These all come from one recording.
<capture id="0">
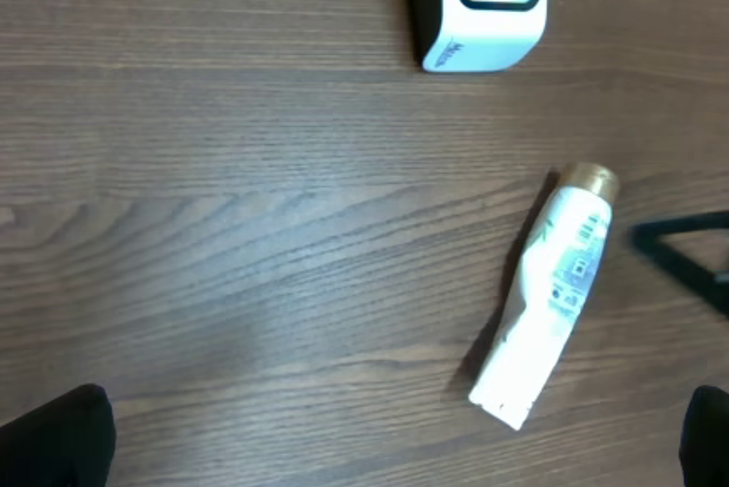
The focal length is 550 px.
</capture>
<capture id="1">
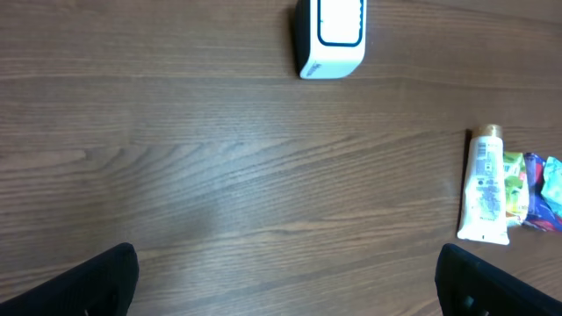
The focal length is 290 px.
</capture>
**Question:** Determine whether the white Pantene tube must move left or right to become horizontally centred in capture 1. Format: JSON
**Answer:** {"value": "left"}

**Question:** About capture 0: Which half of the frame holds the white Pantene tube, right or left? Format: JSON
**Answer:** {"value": "right"}

